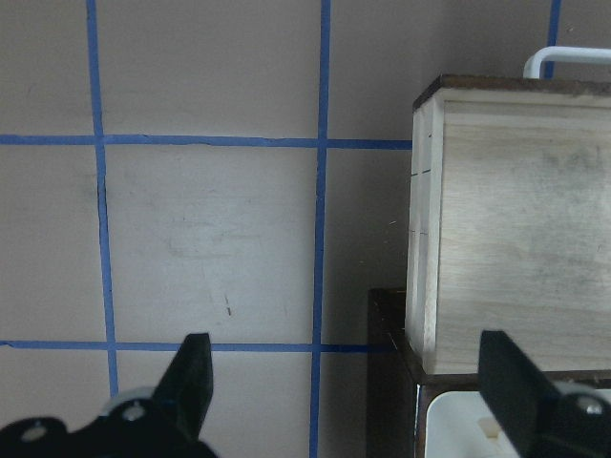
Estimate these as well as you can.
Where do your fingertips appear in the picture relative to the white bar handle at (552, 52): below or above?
below
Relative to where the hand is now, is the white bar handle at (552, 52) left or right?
right
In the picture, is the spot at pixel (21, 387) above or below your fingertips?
below
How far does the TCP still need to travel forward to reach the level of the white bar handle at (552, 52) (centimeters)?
22.0
